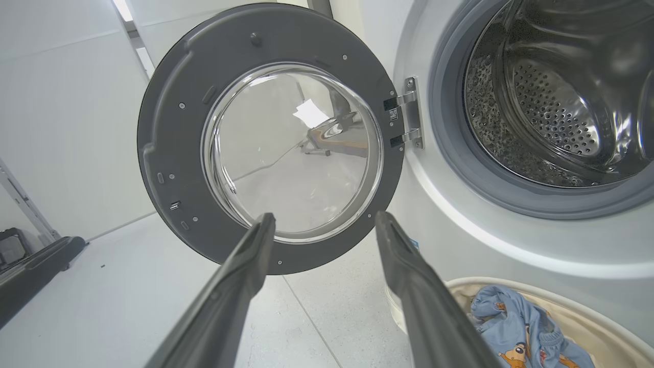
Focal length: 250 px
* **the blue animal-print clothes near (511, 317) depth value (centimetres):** 35.1
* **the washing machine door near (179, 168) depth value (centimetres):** 38.1
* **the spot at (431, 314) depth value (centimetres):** 6.5
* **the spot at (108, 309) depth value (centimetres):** 111.6
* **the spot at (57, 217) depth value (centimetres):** 168.8
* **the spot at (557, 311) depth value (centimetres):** 36.9
